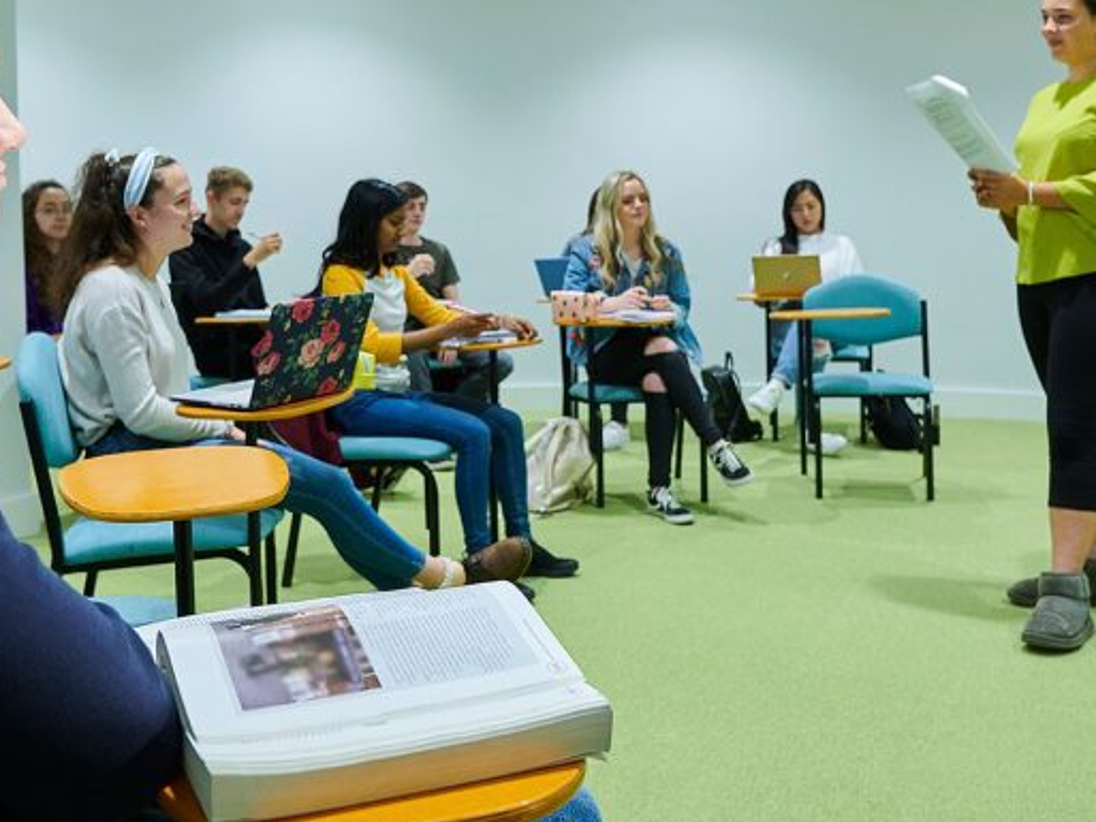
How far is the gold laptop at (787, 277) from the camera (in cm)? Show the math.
Edges: (752, 278), (822, 276)
Real span ≈ 32.6 cm
Span in pixels = √((822 − 752)² + (278 − 276)²) = 70 px
Focal length ≈ 1290 px
Depth = focal length × real span ÷ span in pixels = 1290 × 32.6 ÷ 70 = 600.8 cm
